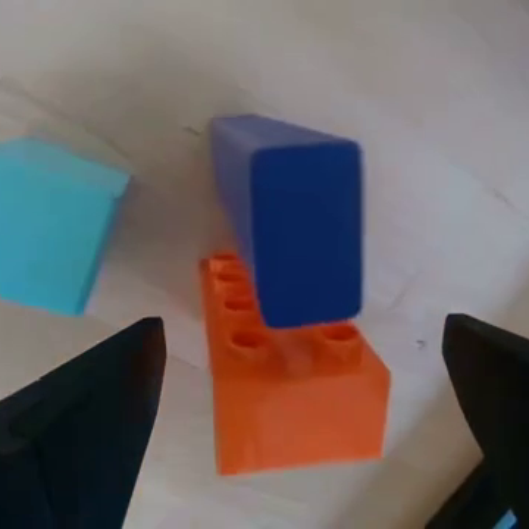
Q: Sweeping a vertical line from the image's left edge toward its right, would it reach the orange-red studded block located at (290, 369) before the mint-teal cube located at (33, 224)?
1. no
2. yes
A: 1
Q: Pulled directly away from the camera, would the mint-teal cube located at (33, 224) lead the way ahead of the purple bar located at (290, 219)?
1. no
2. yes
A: 2
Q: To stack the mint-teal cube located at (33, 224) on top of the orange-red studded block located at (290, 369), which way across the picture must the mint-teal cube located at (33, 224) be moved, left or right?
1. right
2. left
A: 1
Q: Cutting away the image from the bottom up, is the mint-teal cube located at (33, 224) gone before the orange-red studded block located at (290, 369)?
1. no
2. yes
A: 1
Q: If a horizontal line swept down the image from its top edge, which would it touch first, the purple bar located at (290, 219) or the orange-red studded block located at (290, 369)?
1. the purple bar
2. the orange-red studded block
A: 1
